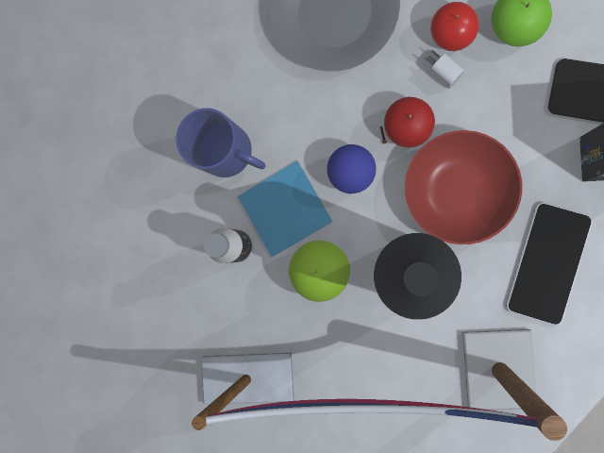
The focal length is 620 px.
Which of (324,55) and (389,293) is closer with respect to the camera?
(389,293)

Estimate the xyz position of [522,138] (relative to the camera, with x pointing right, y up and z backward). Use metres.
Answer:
(0.300, 0.120, -0.850)

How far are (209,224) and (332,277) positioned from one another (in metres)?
0.21

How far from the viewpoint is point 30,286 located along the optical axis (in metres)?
0.94

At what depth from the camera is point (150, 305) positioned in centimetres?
91.2

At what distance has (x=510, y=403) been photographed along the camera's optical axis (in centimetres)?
82.4

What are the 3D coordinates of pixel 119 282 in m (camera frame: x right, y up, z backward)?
(-0.269, -0.083, -0.920)

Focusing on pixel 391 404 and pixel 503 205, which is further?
pixel 503 205

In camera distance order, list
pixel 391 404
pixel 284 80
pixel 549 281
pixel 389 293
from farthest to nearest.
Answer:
pixel 284 80
pixel 549 281
pixel 391 404
pixel 389 293

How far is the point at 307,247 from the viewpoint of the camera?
82.2cm

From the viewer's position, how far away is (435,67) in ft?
2.75

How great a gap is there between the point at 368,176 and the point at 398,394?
30.3cm

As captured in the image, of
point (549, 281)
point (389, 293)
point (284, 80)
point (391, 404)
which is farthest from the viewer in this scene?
point (284, 80)

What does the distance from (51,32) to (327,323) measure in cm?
60.4

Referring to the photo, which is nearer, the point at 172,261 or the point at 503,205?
the point at 503,205

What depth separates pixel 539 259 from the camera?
83.3cm

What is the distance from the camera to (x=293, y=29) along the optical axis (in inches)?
35.02

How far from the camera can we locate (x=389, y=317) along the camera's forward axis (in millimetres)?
865

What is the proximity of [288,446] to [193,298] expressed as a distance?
24.8 cm

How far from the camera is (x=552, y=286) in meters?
0.83

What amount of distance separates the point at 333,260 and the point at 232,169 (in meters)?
0.19

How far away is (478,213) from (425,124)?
145 mm

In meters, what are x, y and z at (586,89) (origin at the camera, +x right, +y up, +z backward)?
(0.380, 0.183, -0.833)
